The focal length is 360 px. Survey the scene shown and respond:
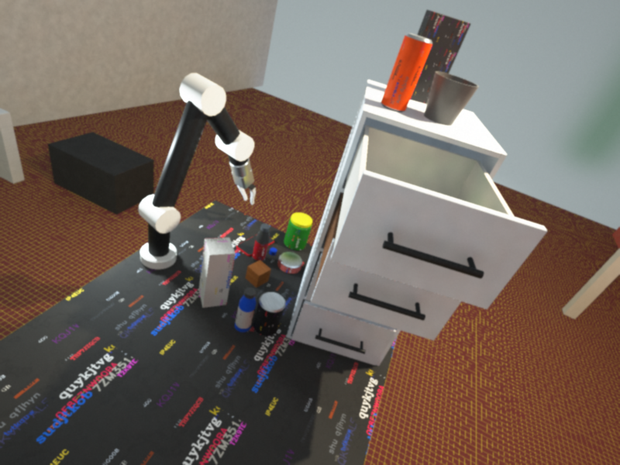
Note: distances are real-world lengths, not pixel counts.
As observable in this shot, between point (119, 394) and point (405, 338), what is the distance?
6.033ft

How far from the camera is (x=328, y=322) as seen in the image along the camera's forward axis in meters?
0.97

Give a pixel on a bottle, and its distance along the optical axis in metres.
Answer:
(261, 243), 1.215 metres

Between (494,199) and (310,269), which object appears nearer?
(494,199)

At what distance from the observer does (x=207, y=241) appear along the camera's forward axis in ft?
3.22

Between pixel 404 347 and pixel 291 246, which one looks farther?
pixel 404 347

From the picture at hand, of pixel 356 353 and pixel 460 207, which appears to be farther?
pixel 356 353

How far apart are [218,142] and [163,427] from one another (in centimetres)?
77.6

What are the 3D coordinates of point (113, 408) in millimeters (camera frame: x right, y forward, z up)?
(-421, 777, -378)

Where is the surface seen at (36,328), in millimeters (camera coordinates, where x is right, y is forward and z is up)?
(-660, 876, -233)

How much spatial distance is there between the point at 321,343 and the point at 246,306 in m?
0.24

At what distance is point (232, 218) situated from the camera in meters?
1.44

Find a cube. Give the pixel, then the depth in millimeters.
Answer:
[258, 273], 1146 millimeters

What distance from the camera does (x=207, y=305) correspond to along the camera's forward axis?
1054 mm

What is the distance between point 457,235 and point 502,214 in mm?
61

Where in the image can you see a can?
(269,314)

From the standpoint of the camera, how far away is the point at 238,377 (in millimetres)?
907

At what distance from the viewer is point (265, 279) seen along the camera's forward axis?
3.892 feet

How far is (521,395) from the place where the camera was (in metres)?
2.16

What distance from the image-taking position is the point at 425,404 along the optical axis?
6.385ft
